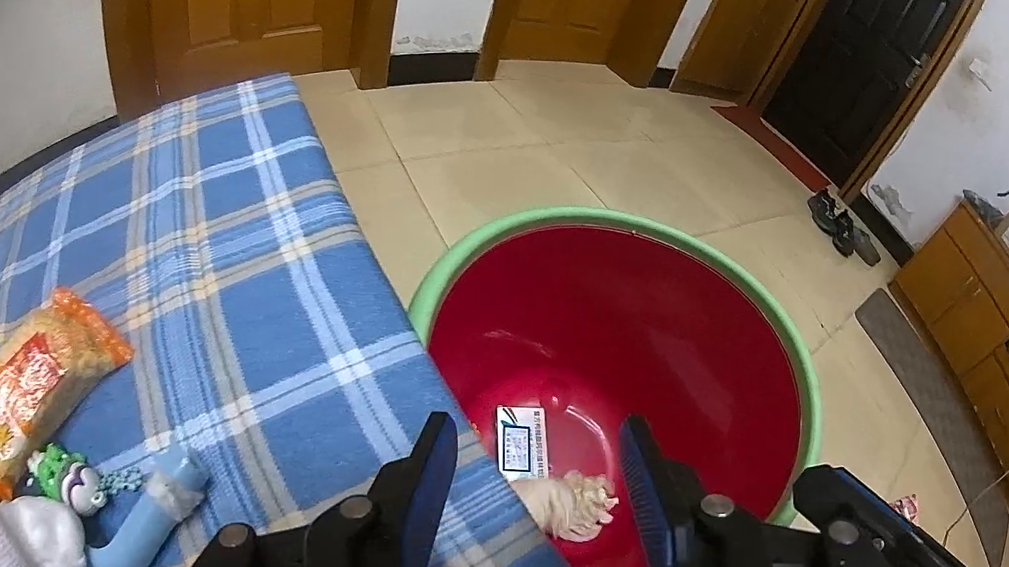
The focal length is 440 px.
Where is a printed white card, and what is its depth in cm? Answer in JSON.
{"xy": [517, 439], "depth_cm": 41.6}
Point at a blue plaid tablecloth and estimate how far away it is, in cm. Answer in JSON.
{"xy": [266, 283], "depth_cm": 16.1}
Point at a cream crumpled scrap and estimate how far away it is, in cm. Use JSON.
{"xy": [578, 503], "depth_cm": 37.2}
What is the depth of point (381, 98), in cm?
128.0
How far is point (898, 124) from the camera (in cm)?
161.2
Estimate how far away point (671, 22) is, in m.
1.679
